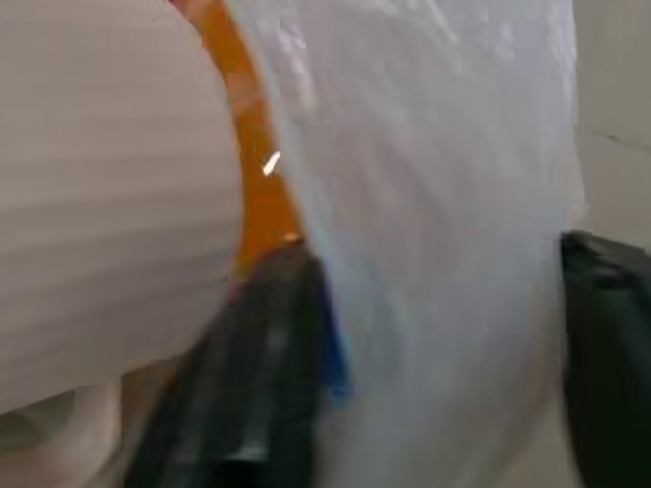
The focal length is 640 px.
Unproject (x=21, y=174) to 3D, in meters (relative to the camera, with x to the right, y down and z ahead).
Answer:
(-0.042, -0.010, 0.093)

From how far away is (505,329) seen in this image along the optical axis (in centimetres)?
8.1

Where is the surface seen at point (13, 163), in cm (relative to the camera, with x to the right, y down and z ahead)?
(-4.3, -1.1, 9.3)

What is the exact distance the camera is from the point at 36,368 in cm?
10.1

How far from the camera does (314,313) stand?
0.08 meters

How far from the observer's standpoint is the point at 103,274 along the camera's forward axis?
0.10m

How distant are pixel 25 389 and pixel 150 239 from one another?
0.03 m

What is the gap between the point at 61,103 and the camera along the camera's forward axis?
0.10 metres

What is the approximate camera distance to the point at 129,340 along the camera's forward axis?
107 millimetres

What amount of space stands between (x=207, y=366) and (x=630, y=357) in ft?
0.15

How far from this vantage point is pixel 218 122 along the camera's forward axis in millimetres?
101

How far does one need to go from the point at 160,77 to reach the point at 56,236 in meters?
0.03

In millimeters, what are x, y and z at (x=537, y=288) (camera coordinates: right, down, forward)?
(27, 6, 80)

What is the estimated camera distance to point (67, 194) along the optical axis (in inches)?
3.76

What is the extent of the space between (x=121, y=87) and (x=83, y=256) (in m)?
0.03

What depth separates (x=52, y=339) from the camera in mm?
100

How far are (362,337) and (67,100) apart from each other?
0.185ft
